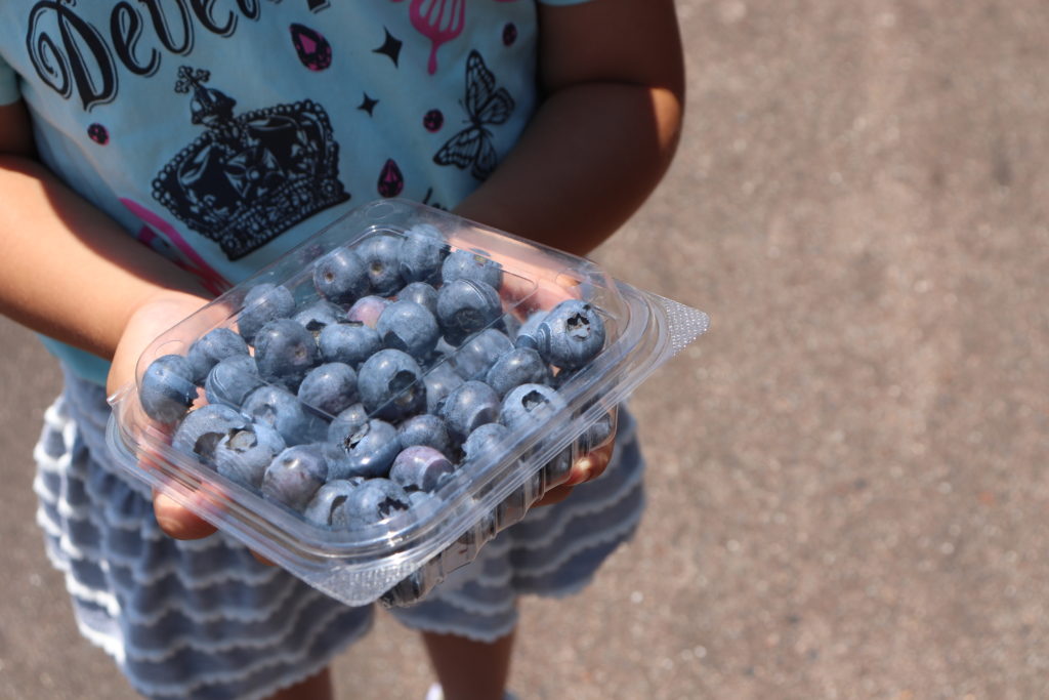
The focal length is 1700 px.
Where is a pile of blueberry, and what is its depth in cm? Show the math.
Position in the image: (369, 380)
Edge pixels: (151, 418), (604, 330)
Size in pixels = √((604 - 151)² + (418 - 330)²) = 461 px
Real size ≈ 11.8 cm
Distance = focal length × real size / size in pixels = 1700 × 11.8 / 461 = 43.5 cm
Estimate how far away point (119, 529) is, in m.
0.57
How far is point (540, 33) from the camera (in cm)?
54.8
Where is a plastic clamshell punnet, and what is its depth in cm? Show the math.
Position in the image: (476, 477)
Edge pixels: (149, 485), (690, 309)
Size in pixels = √((690 - 149)² + (485 - 309)²) = 569 px
Real size ≈ 14.8 cm
Distance = focal length × real size / size in pixels = 1700 × 14.8 / 569 = 44.2 cm
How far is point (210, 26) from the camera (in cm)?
49.4
